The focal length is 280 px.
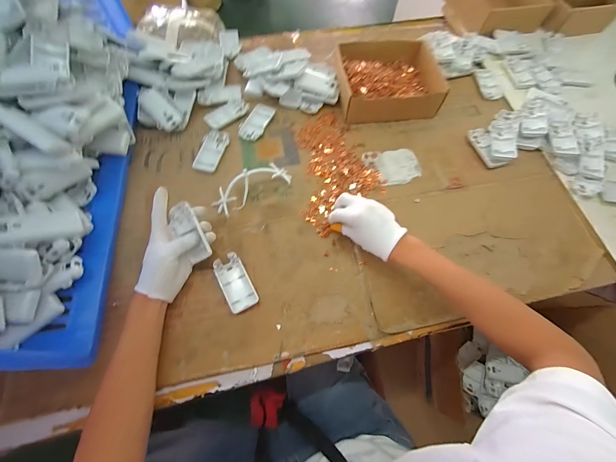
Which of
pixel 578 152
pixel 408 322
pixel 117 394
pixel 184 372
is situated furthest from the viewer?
pixel 578 152

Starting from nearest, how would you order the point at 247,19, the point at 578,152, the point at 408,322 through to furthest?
the point at 408,322
the point at 578,152
the point at 247,19

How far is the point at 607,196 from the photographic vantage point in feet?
1.72

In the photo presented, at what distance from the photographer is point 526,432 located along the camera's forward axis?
0.827 ft

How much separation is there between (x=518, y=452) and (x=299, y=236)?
0.37 meters

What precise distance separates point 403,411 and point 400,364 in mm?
110

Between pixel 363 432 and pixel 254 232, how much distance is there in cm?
40.3

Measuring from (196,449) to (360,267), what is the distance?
0.48 m

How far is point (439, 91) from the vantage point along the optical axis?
0.56 m

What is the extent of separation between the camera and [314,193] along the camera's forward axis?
1.716 ft

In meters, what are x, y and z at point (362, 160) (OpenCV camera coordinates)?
(0.112, -0.144, 0.561)

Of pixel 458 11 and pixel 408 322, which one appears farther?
pixel 458 11

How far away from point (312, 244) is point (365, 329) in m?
0.17

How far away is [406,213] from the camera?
52.0 centimetres

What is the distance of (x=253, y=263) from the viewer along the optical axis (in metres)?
0.47

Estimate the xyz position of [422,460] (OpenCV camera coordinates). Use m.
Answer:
(0.129, 0.258, 0.310)

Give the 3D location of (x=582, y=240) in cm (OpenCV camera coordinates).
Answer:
(49.8, 1.7, 50.1)

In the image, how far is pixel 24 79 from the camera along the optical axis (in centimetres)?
39.9

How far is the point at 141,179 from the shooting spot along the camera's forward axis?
523 mm

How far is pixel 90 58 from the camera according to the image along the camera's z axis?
1.551 ft

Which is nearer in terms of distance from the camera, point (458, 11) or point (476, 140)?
point (476, 140)

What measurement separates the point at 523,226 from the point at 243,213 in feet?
1.70

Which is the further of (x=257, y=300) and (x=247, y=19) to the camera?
(x=247, y=19)
